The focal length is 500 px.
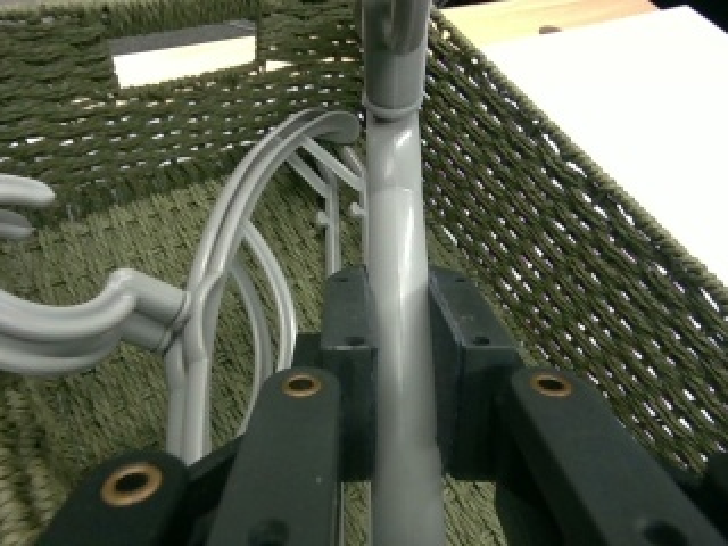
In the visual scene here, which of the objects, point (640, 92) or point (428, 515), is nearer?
point (428, 515)

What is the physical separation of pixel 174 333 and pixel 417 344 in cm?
11.7

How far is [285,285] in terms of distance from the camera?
0.26 metres

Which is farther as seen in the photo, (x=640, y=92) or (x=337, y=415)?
(x=640, y=92)

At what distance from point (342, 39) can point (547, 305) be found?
209 millimetres

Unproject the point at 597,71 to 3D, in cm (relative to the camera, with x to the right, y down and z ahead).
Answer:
(25.1, -21.7, 53.5)

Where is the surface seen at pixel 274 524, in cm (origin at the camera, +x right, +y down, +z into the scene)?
(-0.9, 2.5, 4.9)

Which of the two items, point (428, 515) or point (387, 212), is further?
point (387, 212)

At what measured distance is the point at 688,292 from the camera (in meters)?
0.22

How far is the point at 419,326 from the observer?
0.321 ft

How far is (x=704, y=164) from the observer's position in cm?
48.1

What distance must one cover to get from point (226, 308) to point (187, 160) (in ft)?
0.36

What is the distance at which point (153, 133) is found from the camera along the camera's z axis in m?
0.29

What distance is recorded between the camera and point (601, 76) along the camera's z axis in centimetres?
53.1

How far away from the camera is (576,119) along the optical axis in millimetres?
474

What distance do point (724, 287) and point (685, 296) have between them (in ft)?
0.05

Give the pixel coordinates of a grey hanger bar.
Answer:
(396, 308)

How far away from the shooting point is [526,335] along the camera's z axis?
305mm
